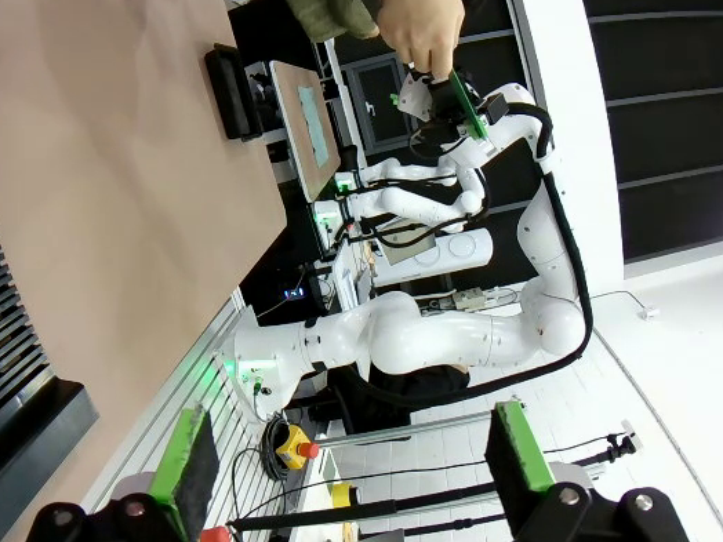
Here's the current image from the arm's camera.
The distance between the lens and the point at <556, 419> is 343.7 cm.
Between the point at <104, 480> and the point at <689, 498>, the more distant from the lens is the point at <689, 498>.
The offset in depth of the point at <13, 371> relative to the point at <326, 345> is -73.8 cm.
